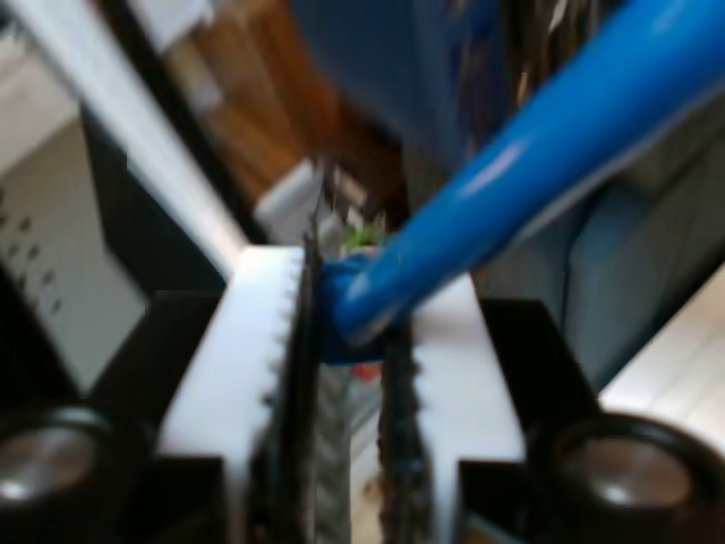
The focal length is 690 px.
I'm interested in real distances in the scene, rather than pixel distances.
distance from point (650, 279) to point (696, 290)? Close to 20 cm.
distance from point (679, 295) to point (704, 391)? Close to 22 cm.
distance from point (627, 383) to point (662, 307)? Close to 18 cm.
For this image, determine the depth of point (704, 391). Approximately 127 cm.
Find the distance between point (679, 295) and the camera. Looks like 140 cm.
